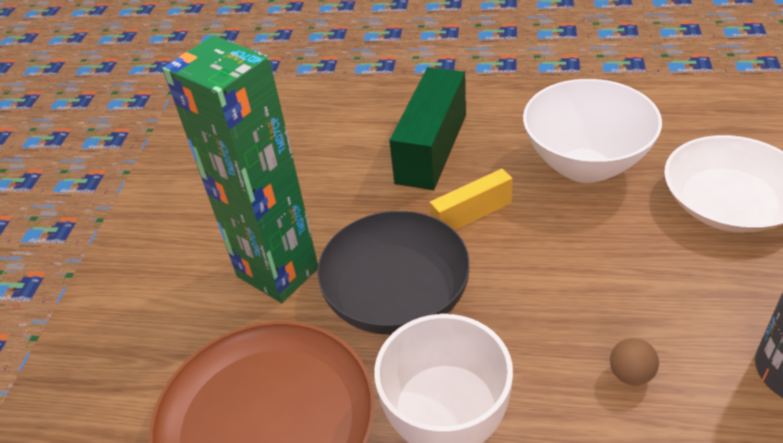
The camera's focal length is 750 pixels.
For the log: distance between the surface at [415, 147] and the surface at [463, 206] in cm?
8.4
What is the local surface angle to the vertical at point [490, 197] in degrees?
0
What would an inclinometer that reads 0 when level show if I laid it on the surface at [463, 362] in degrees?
69
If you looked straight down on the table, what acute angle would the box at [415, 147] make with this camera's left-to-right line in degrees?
71
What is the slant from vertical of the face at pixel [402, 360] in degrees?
11
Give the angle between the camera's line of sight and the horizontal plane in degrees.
45
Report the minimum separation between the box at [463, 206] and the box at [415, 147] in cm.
4.5
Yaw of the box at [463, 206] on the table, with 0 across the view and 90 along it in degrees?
29
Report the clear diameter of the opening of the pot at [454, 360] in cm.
10.2
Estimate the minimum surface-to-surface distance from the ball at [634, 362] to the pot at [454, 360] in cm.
9.1
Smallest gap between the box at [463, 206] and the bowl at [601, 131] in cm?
3.9
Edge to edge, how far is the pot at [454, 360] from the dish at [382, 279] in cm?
2.0
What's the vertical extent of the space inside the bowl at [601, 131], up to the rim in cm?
6.6
